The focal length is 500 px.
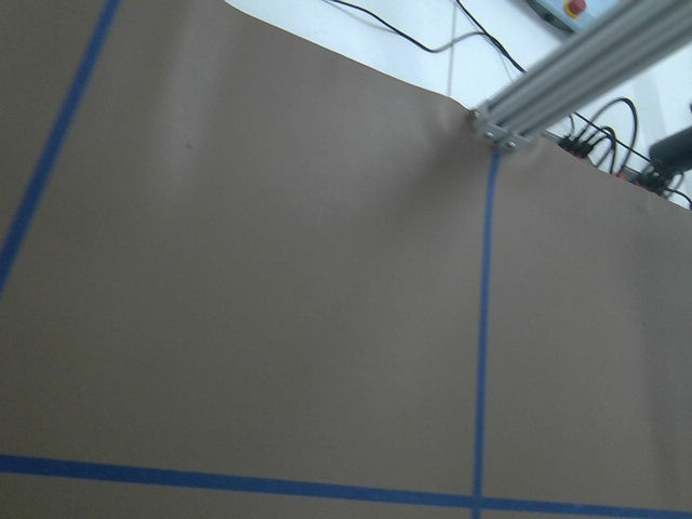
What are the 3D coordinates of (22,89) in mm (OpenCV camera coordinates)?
(-234, -125, 361)

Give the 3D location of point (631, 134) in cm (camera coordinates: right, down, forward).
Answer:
(49.1, -21.8, 86.0)

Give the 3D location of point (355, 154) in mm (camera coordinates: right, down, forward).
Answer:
(9, -102, 473)

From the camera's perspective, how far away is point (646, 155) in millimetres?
873

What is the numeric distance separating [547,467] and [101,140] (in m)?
0.48

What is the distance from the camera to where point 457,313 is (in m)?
0.48

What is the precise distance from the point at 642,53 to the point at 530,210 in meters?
0.19

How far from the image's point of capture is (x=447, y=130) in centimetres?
53.2

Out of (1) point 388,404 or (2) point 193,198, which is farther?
(1) point 388,404

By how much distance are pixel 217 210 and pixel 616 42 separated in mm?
359

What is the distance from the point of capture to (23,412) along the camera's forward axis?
1.025ft

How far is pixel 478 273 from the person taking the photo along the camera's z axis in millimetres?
502

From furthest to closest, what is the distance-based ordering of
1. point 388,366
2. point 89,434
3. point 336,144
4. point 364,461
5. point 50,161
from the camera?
point 336,144, point 388,366, point 364,461, point 50,161, point 89,434

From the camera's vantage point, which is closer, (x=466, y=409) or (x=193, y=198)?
(x=193, y=198)

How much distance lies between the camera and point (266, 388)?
38.2 centimetres

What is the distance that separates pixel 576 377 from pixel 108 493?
0.44 m

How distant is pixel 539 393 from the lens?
0.50 m

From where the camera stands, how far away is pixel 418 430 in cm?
42.9

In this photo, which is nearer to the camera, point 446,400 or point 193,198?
point 193,198

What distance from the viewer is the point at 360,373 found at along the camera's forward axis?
41.9cm

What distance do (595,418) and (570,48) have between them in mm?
366

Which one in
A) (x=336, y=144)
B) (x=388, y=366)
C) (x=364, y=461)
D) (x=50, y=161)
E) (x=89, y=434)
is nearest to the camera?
(x=89, y=434)

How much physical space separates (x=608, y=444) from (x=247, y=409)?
384 millimetres
